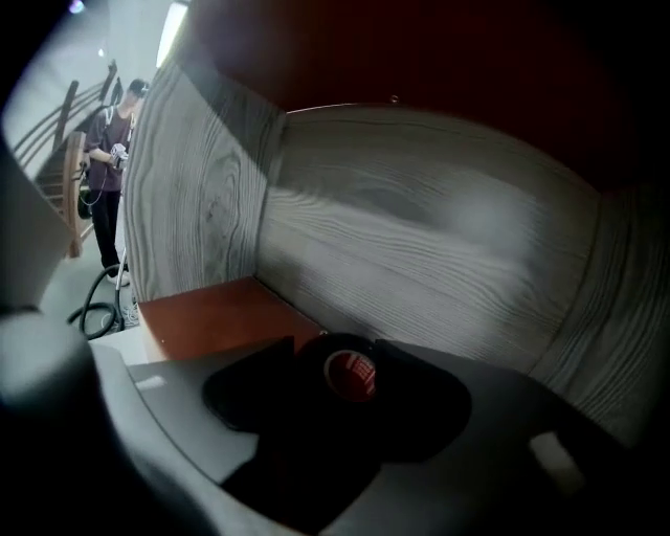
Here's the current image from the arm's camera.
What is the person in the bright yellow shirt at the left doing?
The person's shirt is dark, not bright yellow, and they are standing with their hands held in front of them, looking down.
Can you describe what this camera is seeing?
The view looks into a compartment with grey wood-grain panels and reddish-brown surfaces above and at the lower left. A dark gripper with a round red and black piece between its jaws is at the bottom. At the left, a person in dark clothes and a cap stands in a bright room near a wooden structure and a black hose.
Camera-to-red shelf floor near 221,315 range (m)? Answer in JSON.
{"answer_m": 0.121}
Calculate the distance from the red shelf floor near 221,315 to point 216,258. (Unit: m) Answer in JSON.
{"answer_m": 0.060}
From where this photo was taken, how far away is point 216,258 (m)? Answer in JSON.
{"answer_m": 0.142}
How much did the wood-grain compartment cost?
The photo doesn't show what it cost, so I can't tell.
